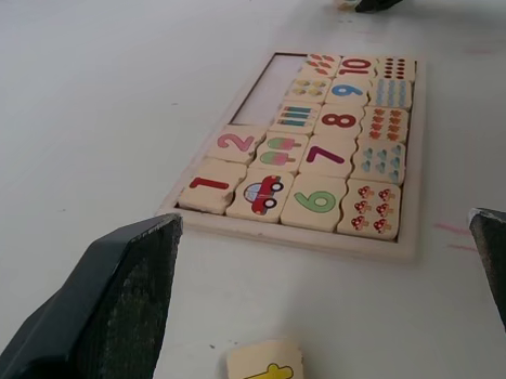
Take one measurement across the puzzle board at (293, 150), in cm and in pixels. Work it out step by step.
Actual size ≈ 12.9 cm
Edge pixels: (204, 143), (421, 161)
Apparent size = sqrt((421 - 204)^2 + (161 - 143)^2) = 218 px
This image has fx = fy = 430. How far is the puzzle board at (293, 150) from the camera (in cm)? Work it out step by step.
Depth = focal length * actual size / apparent size = 430 * 12.9 / 218 = 25.4 cm
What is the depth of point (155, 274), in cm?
8.2
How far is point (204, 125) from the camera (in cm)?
28.4
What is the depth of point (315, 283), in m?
0.187
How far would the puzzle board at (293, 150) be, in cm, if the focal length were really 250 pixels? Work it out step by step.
Depth = focal length * actual size / apparent size = 250 * 12.9 / 218 = 14.8 cm
